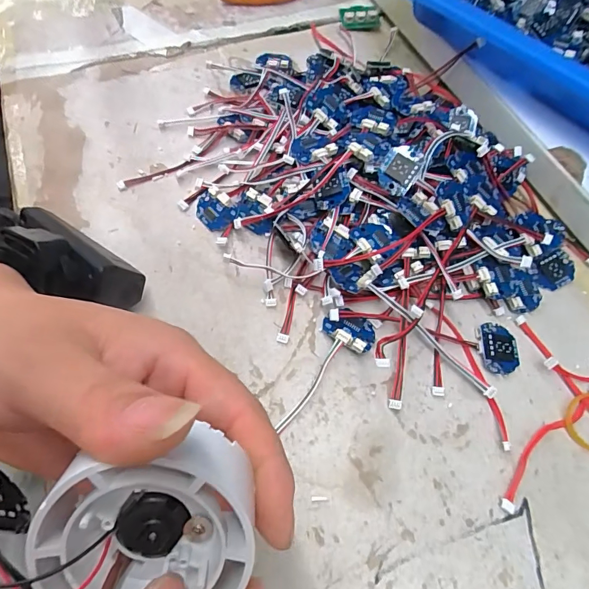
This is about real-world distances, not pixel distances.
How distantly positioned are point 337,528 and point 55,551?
0.397ft

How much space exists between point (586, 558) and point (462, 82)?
313mm

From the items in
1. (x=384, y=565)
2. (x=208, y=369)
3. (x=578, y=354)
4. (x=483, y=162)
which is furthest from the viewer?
(x=483, y=162)

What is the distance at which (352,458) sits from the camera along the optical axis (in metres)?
0.196

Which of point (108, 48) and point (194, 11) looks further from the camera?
point (194, 11)

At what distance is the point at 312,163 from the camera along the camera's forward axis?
255mm

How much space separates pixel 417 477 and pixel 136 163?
255 millimetres

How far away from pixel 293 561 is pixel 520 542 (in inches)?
4.07

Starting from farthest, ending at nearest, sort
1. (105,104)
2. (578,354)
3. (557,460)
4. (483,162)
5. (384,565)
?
(105,104)
(483,162)
(578,354)
(557,460)
(384,565)

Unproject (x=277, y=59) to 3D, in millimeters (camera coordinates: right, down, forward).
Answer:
(-14, -192, 335)

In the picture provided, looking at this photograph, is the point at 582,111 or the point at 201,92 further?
the point at 201,92

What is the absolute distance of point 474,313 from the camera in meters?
0.241

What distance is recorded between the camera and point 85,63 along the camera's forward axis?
12.72 inches

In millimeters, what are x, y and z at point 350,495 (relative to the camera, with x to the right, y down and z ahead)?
(26, 93, 189)

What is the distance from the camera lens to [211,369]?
0.439 ft

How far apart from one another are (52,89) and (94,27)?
8.9cm

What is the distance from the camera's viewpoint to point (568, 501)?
196mm

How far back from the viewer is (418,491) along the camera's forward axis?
19.2 cm

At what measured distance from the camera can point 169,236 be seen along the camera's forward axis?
250 mm

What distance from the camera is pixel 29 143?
27.9 centimetres

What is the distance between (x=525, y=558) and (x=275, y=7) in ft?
1.467

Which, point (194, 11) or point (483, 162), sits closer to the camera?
point (483, 162)

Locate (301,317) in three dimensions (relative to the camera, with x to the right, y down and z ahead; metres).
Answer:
(0.004, 0.013, 0.231)
